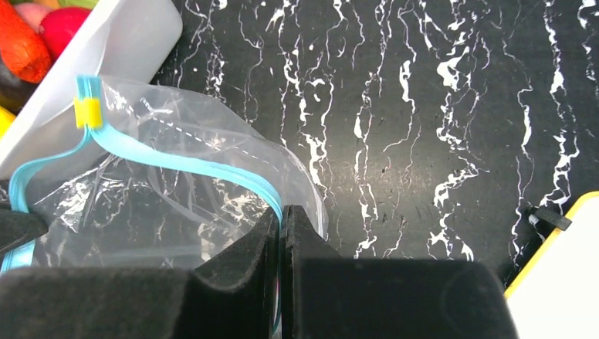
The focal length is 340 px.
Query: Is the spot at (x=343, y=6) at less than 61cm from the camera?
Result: Yes
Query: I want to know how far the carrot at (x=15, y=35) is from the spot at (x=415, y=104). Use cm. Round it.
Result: 42
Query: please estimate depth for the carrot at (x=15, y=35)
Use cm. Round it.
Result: 31
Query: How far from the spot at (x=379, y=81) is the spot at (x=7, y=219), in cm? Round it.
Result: 38
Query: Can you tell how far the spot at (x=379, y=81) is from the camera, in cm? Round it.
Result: 42
